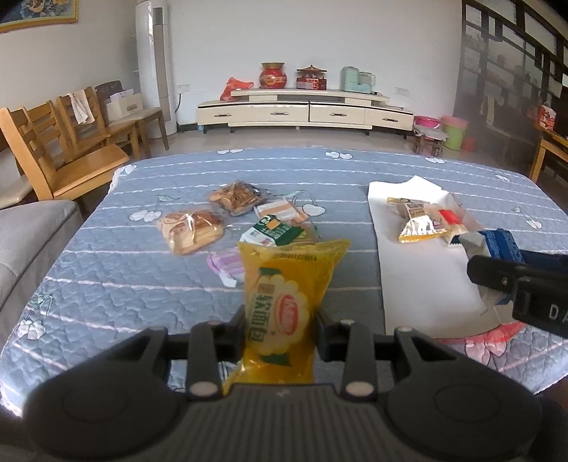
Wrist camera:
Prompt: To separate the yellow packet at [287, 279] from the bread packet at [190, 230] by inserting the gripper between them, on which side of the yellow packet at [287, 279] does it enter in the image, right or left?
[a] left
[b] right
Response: a

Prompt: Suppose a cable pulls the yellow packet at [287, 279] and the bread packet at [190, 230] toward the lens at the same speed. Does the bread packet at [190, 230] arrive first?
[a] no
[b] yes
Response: a

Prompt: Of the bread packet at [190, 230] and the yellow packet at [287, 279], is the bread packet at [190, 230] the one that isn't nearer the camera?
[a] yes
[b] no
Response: a

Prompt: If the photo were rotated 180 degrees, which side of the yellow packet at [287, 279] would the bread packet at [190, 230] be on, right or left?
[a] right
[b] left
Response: a

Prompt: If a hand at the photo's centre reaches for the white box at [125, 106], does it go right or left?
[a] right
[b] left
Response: b

